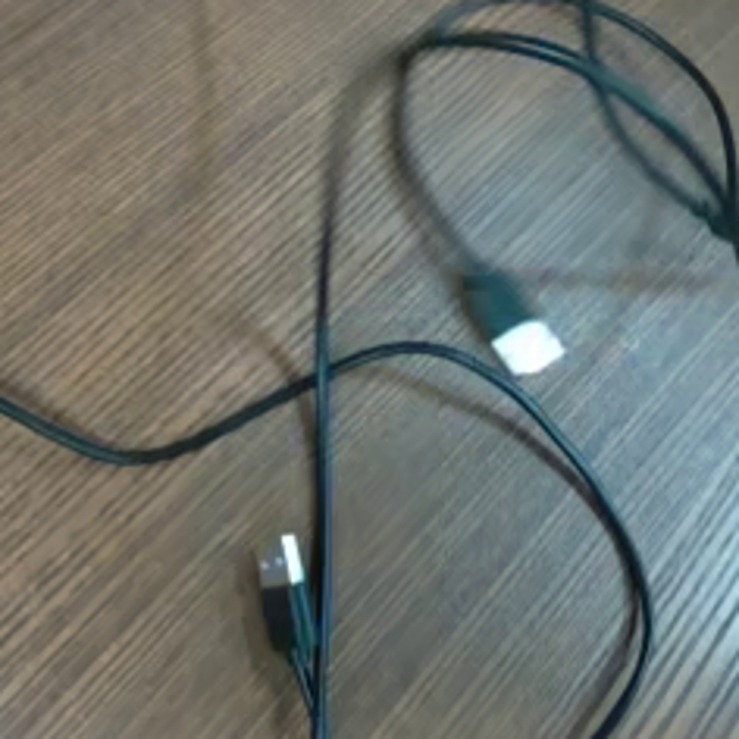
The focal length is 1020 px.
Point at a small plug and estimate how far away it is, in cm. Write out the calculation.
Location: (505, 317)
Endpoints: (472, 274), (542, 367)
Size in the image = √((542 − 472)² + (367 − 274)²) = 116 px
True size ≈ 3.5 cm
Depth = focal length × true size / size in the image = 1020 × 3.5 / 116 = 30.8 cm
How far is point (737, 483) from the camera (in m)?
0.322
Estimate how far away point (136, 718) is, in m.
0.244
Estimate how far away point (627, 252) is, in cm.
32.7
